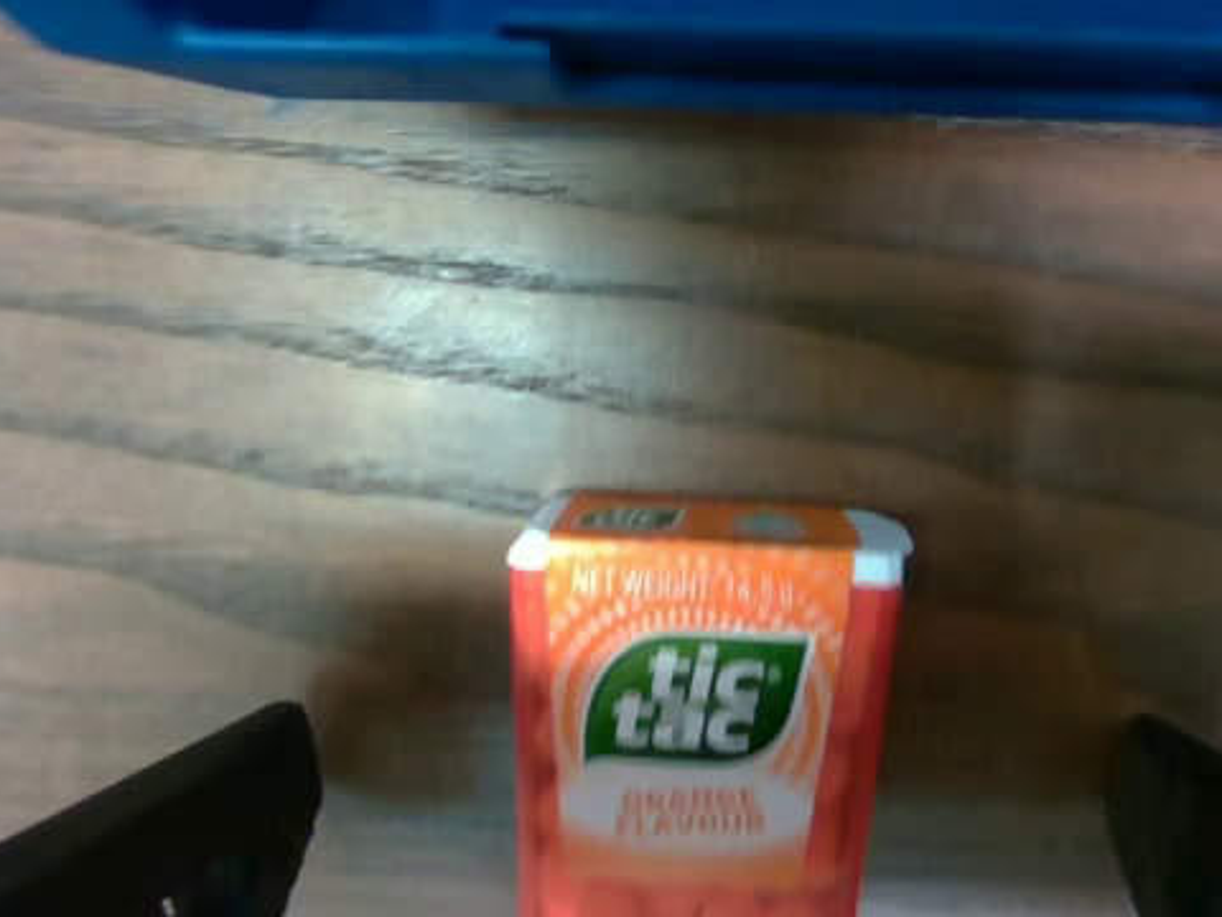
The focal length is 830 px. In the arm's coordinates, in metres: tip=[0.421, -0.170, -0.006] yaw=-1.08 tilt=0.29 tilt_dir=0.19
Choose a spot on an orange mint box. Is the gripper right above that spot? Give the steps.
Orange mint box: at (706, 701)
Going straight down, the gripper lands at: (697, 766)
Gap right in the image: about 0.000 m
Gap up in the image: about 0.016 m
Image right, in the arm's axes = (cos(yaw), sin(yaw)) = (cos(-1.08), sin(-1.08)) = (0.471, -0.882)
Image up, in the arm's axes = (-sin(yaw), cos(yaw)) = (0.882, 0.471)
Move = gap right * image right + gap up * image up = 0.000 * (0.471, -0.882) + 0.016 * (0.882, 0.471) = (0.014, 0.008) m
Target = tip + move = (0.421, -0.170) + (0.014, 0.008) = (0.435, -0.162) m
Length of the move = sqrt(0.014^2 + 0.008^2) = 0.016 m
Lined up (within 0.02 m)? 0.016 < 0.02, so yes
